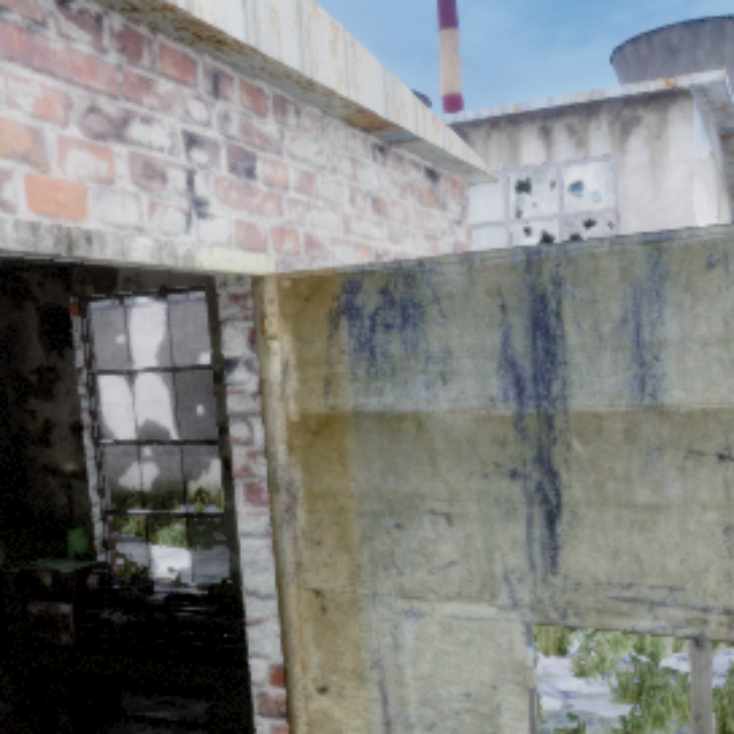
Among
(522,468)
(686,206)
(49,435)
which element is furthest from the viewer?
(686,206)

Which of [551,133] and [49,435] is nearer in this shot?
[49,435]

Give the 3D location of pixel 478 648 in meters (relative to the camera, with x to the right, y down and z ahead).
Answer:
(0.56, 1.41, 4.14)

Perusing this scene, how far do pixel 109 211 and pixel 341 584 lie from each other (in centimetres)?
217

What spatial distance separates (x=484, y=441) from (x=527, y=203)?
2787cm

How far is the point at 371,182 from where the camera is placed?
6050mm

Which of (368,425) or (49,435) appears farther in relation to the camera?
(49,435)

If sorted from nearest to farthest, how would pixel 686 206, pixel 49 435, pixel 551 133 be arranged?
pixel 49 435 < pixel 686 206 < pixel 551 133

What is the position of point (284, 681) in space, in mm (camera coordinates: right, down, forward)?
(-457, 1795, 4804)

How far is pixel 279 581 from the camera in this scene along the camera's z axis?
4.79m

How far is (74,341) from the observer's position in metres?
9.61

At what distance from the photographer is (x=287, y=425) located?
15.3 feet

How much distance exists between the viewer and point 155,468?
21.9 m

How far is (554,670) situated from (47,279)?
22.6ft

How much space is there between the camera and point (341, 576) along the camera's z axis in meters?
4.54

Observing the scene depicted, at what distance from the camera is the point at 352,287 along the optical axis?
4.42 meters

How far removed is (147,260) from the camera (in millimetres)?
3897

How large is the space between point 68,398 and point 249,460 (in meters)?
5.48

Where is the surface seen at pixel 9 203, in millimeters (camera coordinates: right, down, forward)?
(-1263, -566, 3272)

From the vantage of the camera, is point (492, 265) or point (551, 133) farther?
point (551, 133)

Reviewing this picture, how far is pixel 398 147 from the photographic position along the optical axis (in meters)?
6.50

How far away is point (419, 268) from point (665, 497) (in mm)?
1578

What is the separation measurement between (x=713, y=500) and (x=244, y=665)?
499cm
